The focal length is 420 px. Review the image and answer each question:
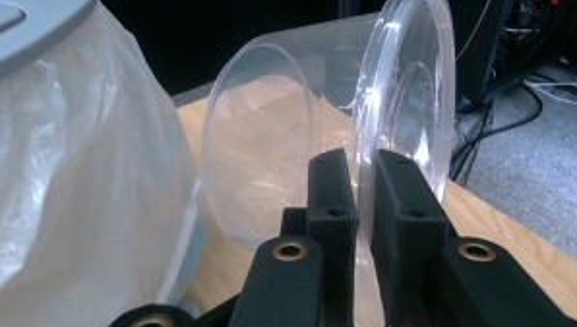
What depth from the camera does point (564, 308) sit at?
320mm

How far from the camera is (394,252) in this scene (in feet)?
0.257

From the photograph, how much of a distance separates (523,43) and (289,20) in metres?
0.937

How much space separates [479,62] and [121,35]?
1.481 m

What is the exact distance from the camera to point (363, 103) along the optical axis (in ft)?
0.358

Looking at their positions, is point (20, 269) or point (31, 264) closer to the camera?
point (20, 269)

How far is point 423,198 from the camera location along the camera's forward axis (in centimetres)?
8.3

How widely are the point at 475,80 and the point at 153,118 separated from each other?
1.498m

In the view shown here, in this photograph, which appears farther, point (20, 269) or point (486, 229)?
point (486, 229)

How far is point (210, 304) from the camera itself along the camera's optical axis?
0.343 metres

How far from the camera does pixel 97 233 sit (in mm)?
202

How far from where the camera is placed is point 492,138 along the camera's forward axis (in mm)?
1489

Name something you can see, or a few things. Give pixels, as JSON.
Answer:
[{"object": "clear cup", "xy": [334, 130]}]

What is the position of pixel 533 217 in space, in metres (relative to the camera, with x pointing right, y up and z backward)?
(0.720, -0.159, -1.182)

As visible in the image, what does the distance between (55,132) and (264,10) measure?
1.387 metres

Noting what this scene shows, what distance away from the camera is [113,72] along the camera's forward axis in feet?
0.652

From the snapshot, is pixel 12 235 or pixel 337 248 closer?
pixel 337 248

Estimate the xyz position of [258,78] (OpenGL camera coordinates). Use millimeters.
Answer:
(-13, 38, -187)
